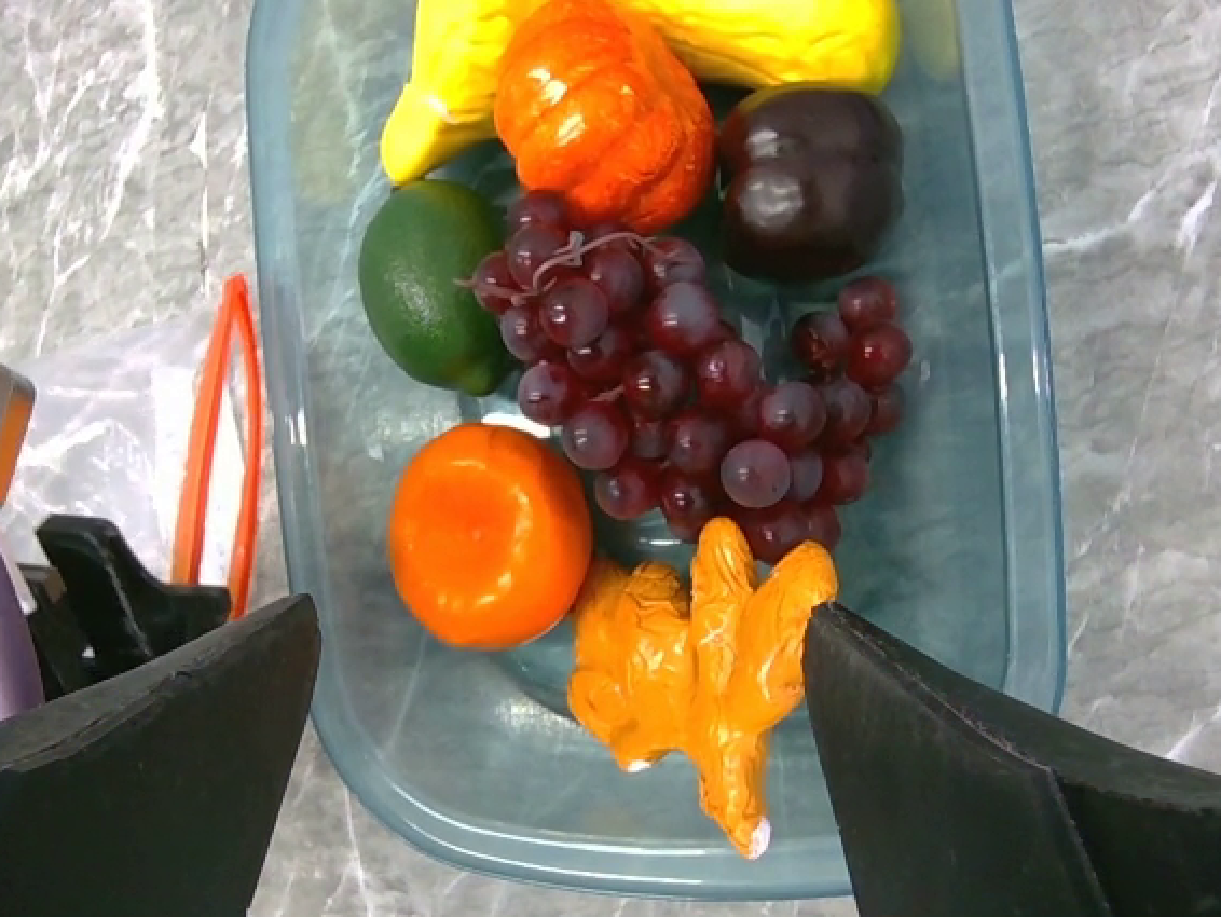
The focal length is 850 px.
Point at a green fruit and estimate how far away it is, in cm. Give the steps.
Position in the image: (434, 227)
Edges: (425, 181), (438, 386)
Apparent span = sqrt((438 - 425)^2 + (386 - 181)^2) = 205 px
Real span ≈ 7.7 cm
Depth = focal length * real span / apparent span = 850 * 7.7 / 205 = 31.9 cm
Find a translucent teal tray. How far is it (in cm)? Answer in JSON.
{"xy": [460, 745], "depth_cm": 37.8}
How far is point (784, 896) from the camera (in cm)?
24.8
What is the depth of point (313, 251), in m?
0.401
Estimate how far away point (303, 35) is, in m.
0.399
